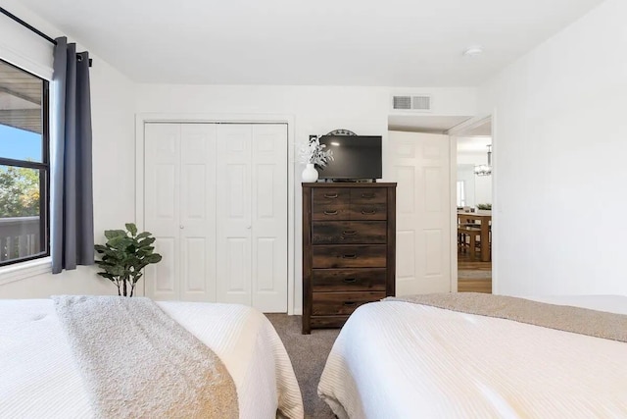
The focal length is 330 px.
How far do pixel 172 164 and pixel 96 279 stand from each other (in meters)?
1.26

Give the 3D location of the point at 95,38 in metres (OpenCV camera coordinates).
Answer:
(-1.57, -1.23, 2.38)

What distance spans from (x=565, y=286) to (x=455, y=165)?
1955 millimetres

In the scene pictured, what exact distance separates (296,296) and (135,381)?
2.68m

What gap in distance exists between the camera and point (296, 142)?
3.36 m

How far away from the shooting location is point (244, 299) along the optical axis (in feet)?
11.2

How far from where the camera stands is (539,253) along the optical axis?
99.7 inches

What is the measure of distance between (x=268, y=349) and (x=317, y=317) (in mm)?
1522

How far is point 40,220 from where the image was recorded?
2.25 meters

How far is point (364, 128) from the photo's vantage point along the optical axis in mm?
3396

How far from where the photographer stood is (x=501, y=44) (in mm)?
2461

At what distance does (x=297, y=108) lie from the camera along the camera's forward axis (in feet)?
11.0

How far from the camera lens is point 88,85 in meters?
2.42

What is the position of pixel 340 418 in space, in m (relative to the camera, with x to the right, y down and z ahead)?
(0.13, 0.99, 1.57)

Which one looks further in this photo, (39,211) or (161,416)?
(39,211)

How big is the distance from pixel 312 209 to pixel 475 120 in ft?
6.63

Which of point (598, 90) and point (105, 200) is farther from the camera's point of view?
point (105, 200)

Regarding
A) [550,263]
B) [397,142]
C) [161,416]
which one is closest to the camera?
[161,416]

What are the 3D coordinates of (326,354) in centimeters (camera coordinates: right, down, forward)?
(10, 108, 246)

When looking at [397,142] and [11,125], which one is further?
[397,142]

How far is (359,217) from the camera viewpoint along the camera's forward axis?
291 cm

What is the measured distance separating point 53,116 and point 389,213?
2.64 metres

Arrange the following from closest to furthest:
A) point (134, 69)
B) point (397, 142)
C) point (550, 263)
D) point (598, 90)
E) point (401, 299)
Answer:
point (401, 299) → point (598, 90) → point (550, 263) → point (134, 69) → point (397, 142)
